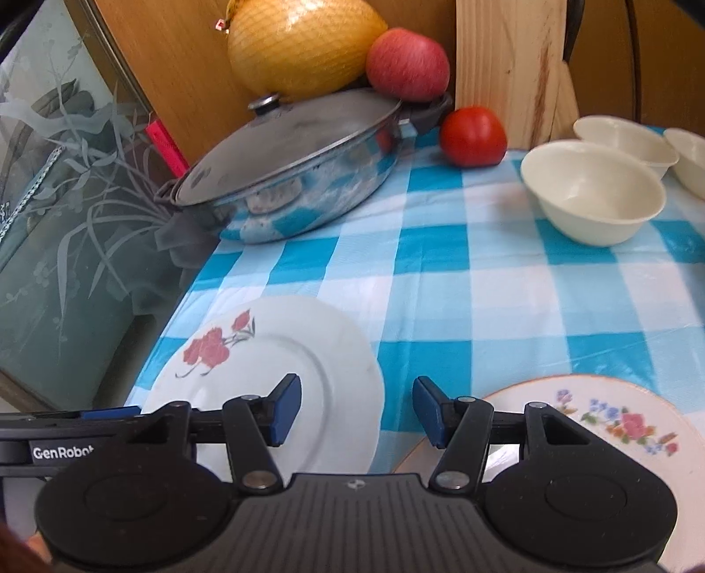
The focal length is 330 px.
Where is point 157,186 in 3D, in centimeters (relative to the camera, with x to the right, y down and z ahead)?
(-45.6, -27.8, 62.6)

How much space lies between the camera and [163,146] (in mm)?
582

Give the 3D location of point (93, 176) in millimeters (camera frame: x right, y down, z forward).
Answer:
(-533, -267, 473)

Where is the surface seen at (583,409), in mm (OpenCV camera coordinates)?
(104, 47, 118)

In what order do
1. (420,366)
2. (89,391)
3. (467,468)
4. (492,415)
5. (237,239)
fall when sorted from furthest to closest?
(89,391) > (237,239) > (420,366) > (492,415) > (467,468)

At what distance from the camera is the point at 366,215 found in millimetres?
298

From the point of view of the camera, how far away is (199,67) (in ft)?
1.22

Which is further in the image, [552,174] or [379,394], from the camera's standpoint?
[552,174]

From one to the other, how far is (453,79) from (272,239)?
10.62 inches

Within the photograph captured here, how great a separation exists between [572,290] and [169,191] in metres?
0.45

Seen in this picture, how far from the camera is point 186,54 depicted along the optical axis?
352 mm

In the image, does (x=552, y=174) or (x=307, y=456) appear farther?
(x=552, y=174)

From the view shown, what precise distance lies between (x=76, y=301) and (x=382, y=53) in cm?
65.3

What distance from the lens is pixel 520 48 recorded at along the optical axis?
0.21 metres

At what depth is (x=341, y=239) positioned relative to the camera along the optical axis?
0.934ft

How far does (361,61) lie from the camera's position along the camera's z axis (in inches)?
10.60

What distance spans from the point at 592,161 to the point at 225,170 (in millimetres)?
314

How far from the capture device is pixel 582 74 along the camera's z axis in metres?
0.26

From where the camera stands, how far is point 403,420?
0.16m

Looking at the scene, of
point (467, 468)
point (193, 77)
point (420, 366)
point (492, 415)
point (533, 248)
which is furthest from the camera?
point (193, 77)

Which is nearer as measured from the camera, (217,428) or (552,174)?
(217,428)

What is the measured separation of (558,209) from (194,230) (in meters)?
0.79

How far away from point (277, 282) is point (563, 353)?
0.22 meters
